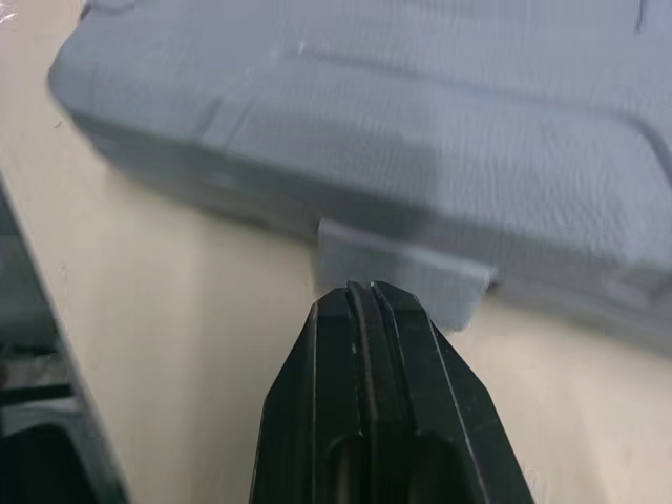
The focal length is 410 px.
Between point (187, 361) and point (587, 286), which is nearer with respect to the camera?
point (587, 286)

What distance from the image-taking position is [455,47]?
8.6 cm

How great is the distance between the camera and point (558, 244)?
0.234 ft

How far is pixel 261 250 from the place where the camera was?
12.3cm

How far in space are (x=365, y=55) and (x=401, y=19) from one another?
0.01 meters

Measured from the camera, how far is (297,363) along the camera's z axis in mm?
66

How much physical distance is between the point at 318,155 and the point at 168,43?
5.4cm

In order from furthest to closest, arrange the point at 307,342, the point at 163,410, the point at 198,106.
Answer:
the point at 163,410
the point at 198,106
the point at 307,342

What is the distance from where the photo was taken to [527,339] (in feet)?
0.35

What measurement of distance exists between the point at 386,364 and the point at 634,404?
3.11 inches

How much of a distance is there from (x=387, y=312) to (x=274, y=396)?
0.083 feet

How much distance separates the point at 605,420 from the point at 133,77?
142 millimetres

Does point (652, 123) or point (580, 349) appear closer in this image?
point (652, 123)

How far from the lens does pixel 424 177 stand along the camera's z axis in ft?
0.25

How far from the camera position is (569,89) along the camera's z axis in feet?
0.26

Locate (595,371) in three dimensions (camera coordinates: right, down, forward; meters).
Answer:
(0.066, 0.030, 0.103)

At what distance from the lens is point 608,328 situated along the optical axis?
4.01 inches

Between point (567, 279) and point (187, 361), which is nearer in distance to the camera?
point (567, 279)

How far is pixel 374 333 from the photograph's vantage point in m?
0.07

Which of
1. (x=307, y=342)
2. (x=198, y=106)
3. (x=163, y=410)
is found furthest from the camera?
(x=163, y=410)

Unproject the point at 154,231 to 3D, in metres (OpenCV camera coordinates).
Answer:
(-0.059, -0.007, 0.134)

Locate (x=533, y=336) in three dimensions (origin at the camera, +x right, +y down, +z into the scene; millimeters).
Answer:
(51, 22, 106)
